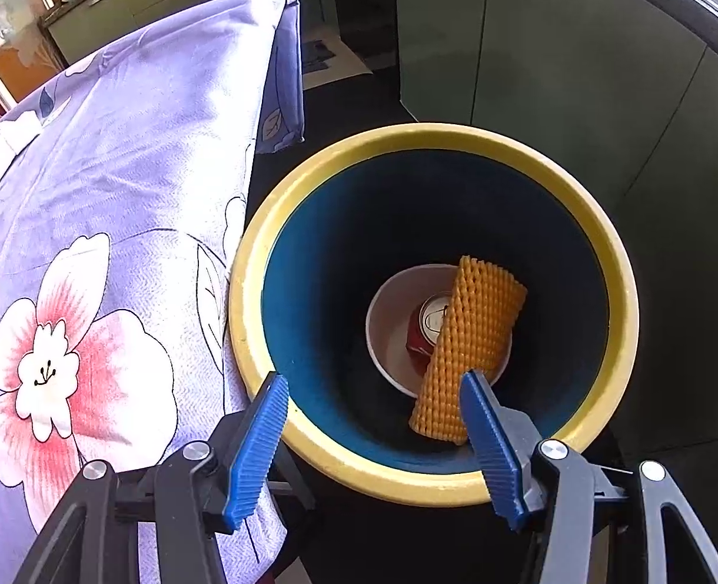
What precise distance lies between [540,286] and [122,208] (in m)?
0.286

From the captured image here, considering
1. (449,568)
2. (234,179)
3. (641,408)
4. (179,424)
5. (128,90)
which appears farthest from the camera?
(449,568)

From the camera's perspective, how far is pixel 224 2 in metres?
0.258

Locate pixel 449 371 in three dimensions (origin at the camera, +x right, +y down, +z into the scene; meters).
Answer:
(0.065, 0.057, 0.253)

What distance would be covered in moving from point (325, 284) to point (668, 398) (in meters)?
0.597

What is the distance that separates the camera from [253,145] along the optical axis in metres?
0.228

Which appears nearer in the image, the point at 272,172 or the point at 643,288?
the point at 643,288

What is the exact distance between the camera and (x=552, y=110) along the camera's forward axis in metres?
0.486

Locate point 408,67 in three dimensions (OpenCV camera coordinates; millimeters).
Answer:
(145, -672, 937)

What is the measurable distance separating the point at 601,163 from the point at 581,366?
1.364 ft

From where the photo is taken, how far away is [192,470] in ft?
0.219

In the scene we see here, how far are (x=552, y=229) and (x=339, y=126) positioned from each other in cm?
110.1

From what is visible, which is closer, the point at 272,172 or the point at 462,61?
the point at 462,61

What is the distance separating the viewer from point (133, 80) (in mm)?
246

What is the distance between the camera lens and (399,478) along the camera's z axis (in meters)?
0.143

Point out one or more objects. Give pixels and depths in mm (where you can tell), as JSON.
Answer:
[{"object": "orange foam net", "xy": [466, 357]}, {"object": "red can", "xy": [428, 324], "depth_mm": 291}, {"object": "yellow-rimmed bin", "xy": [431, 486], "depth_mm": 140}, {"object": "white bowl", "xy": [389, 316], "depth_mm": 343}]

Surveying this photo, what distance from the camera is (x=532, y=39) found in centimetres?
43.2

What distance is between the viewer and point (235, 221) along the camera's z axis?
0.199 meters
